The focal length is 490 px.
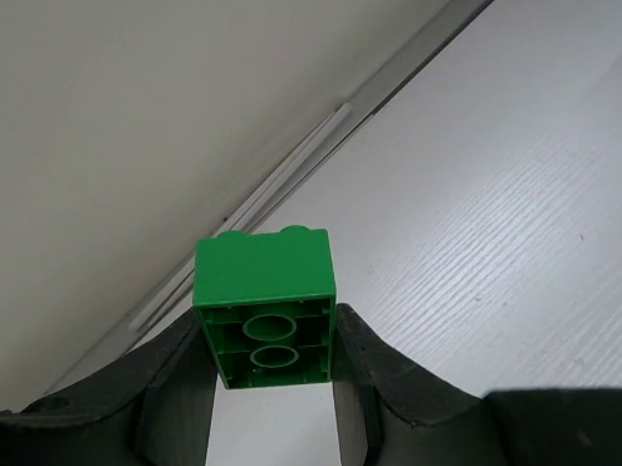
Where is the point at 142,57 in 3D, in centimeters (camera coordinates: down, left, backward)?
(-8.7, 8.3, -24.3)

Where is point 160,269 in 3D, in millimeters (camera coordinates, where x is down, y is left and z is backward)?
(28, 114, -367)

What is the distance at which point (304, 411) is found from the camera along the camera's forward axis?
0.308m

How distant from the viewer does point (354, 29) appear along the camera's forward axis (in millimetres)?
354

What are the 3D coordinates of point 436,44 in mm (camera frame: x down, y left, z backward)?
(-148, -99, -397)

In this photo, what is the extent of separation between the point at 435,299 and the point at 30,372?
0.935 ft

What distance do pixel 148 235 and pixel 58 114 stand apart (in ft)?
0.392

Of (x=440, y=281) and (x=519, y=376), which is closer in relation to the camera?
(x=519, y=376)

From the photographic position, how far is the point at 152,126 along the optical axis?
27.6cm

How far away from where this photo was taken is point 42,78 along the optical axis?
0.213 metres

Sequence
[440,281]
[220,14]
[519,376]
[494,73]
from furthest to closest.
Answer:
[494,73] > [440,281] > [519,376] > [220,14]

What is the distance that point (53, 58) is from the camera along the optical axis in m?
0.211

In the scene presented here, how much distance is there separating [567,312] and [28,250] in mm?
317

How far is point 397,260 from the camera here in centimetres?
33.2

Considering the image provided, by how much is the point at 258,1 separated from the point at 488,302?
8.81 inches

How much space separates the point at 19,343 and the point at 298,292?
28.2cm

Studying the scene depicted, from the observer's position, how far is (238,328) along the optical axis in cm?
12.7

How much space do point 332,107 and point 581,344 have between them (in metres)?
0.244

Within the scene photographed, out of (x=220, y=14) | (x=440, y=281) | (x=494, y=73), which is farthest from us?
(x=494, y=73)

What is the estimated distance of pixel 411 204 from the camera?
34.4cm

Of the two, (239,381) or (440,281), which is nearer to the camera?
(239,381)

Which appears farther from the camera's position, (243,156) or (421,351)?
(243,156)

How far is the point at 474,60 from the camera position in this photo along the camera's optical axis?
1.229ft
